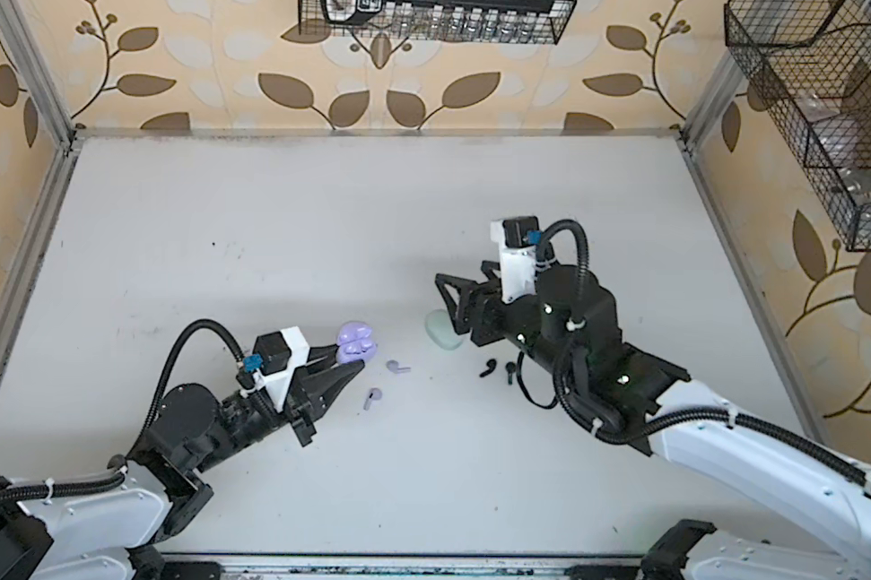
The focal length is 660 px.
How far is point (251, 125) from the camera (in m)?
1.25
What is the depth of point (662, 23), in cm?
108.0
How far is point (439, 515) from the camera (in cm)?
80.7
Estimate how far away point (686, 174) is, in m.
1.17
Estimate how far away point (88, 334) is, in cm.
97.9
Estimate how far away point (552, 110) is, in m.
1.22
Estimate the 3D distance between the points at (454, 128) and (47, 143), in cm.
76.5
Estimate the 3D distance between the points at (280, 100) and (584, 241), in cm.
74.4
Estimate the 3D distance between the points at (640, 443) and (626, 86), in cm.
77.4
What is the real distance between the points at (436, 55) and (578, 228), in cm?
60.7
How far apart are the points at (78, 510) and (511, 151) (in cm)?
92.0
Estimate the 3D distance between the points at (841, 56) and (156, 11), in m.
0.98
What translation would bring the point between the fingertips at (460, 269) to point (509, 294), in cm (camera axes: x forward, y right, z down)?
-9.6, 3.6, 1.7
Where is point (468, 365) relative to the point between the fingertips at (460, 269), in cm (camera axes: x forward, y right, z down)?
12.8, 3.5, 15.0
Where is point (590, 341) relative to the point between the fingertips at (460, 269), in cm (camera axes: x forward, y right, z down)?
-21.1, 7.9, 4.4
